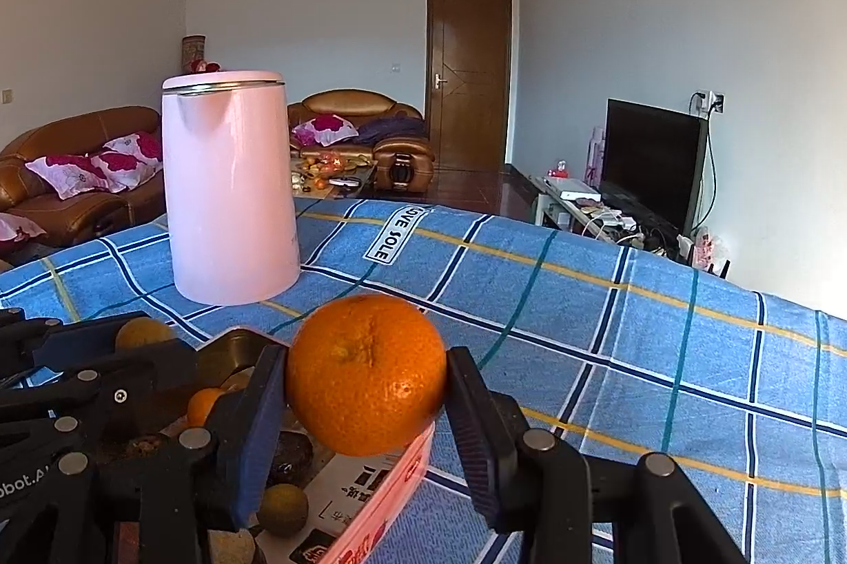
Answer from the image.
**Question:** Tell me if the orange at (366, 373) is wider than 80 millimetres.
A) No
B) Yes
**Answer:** A)

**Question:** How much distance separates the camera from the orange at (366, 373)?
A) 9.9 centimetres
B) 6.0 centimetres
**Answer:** A)

